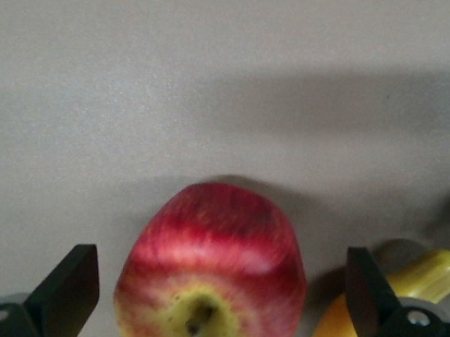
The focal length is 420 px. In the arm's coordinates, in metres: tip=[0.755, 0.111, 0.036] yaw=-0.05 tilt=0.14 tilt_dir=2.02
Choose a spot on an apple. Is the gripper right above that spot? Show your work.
Apple: pixel (209, 291)
Going straight down, the gripper lands at: (222, 270)
Error right in the picture ≈ -0.001 m
Error up in the picture ≈ 0.000 m
Picture right, in the arm's axes = (cos(yaw), sin(yaw)) = (cos(-0.05), sin(-0.05)) = (0.999, -0.050)
Picture up, in the arm's axes = (-sin(yaw), cos(yaw)) = (0.050, 0.999)
Move = error right × picture right + error up × picture up = -0.001 × (0.999, -0.050) + 0.000 × (0.050, 0.999) = (-0.001, 0.000) m
Target = tip + move = (0.755, 0.111) + (-0.001, 0.000) = (0.754, 0.111) m
Distance to move = √((-0.001)² + 0.000²) = 0.001 m
Lined up (within 0.02 m)? 0.001 < 0.02, so yes
